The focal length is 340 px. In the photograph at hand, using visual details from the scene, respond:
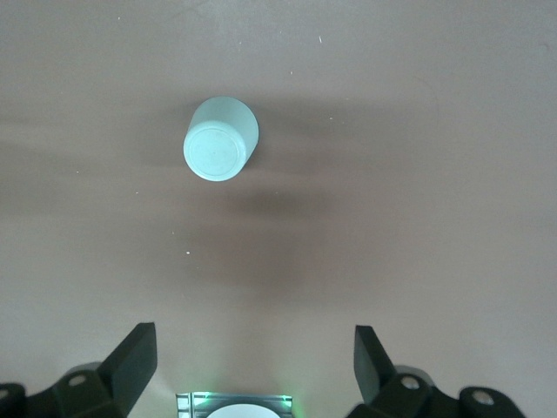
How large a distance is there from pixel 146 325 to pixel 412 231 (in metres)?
0.37

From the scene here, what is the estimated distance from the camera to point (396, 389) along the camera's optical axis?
10.2 centimetres

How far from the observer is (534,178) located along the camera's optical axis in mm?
408

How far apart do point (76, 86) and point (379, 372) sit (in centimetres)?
39.0

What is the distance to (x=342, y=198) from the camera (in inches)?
16.29

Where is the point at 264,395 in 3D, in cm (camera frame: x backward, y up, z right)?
(-57.4, -31.8, -2.8)

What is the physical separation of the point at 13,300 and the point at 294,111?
1.531 feet

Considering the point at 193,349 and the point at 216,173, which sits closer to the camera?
the point at 216,173

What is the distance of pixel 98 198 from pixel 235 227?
169mm

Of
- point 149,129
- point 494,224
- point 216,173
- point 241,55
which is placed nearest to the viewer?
point 216,173

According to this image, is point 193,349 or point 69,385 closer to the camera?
point 69,385

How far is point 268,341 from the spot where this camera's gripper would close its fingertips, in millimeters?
381

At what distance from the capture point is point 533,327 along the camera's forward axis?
1.700 ft

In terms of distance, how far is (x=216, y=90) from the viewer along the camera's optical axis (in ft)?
1.17

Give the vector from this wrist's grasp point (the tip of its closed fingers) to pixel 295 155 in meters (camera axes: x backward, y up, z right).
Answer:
(-0.225, 0.123, 0.028)

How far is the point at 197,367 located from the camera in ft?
1.77

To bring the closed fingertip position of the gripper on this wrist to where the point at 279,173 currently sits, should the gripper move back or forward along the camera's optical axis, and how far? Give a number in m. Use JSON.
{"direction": "forward", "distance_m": 0.234}

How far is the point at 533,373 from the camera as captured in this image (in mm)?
565

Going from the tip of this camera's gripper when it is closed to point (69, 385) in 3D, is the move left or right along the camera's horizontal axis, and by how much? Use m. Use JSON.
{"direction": "left", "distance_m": 0.054}

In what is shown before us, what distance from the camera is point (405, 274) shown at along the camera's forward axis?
0.47 m

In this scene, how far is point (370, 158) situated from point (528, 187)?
207 millimetres

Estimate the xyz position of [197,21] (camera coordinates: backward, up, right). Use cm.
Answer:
(-32.7, 18.5, -8.2)

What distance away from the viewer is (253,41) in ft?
1.10

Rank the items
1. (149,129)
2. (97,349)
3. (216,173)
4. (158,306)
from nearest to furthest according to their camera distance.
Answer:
(216,173) → (149,129) → (158,306) → (97,349)

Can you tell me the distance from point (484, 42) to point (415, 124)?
10.1cm

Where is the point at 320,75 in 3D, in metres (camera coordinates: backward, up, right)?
(-0.352, 0.141, 0.042)
